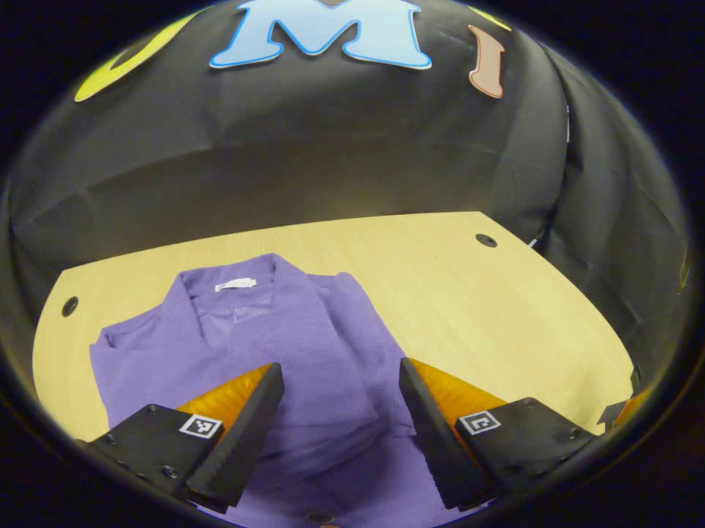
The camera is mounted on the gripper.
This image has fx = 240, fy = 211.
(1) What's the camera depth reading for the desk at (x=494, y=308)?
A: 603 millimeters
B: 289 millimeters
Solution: B
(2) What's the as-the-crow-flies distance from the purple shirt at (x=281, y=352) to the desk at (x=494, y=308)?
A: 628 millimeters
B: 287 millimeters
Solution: B
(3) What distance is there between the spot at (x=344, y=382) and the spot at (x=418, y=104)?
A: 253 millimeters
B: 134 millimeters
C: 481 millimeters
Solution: C
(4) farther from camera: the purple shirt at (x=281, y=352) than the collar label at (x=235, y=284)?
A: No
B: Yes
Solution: A
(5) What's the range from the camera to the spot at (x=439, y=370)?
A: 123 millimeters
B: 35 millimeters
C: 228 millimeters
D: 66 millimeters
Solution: A
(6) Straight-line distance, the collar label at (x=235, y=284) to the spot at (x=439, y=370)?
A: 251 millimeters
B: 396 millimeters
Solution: A
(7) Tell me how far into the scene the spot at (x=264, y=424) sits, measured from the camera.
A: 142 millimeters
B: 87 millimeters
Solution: B
